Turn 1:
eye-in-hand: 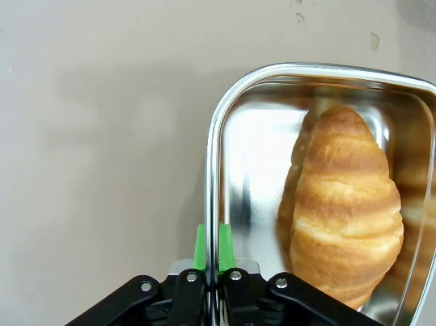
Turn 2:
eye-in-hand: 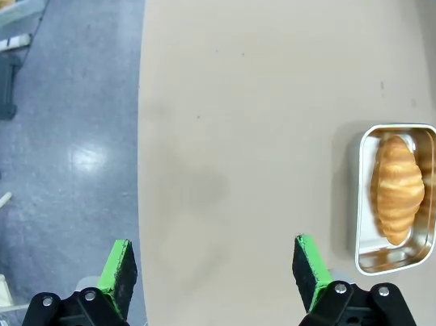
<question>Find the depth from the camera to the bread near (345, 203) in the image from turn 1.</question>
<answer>13 centimetres</answer>
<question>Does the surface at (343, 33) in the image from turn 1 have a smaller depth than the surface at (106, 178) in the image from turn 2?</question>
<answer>Yes</answer>
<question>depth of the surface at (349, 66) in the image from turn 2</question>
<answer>34 centimetres</answer>
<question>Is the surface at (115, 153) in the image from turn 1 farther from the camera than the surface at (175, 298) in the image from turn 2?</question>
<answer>No</answer>
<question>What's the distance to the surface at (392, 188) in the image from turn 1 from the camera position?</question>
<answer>14 centimetres</answer>
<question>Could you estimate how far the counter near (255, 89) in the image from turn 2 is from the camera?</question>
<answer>35 centimetres</answer>
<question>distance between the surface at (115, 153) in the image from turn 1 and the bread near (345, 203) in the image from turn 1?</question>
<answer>12 centimetres</answer>
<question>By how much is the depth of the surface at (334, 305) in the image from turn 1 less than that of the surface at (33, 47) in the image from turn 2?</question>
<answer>109 centimetres</answer>
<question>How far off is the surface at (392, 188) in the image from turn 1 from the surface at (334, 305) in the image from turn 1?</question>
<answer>8 centimetres</answer>
